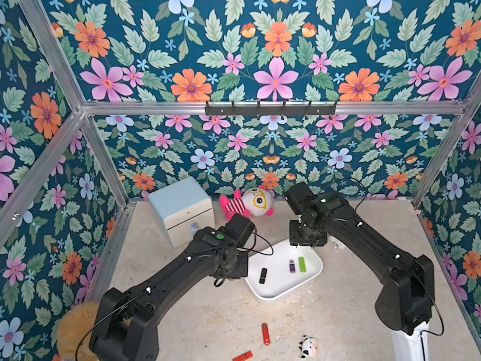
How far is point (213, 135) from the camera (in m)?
1.051
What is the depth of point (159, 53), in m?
0.838
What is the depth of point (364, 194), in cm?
126.1
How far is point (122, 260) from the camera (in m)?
1.053
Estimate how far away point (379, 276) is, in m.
0.572
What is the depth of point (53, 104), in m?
0.860
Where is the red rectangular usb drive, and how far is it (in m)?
(247, 355), 0.849 m
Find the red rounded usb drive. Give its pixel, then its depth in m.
(265, 326), 0.901 m
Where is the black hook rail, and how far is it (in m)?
(210, 110), 0.941 m
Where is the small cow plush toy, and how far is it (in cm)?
(308, 346), 84.3 cm
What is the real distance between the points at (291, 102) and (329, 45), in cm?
18.3
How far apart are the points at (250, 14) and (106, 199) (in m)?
0.799
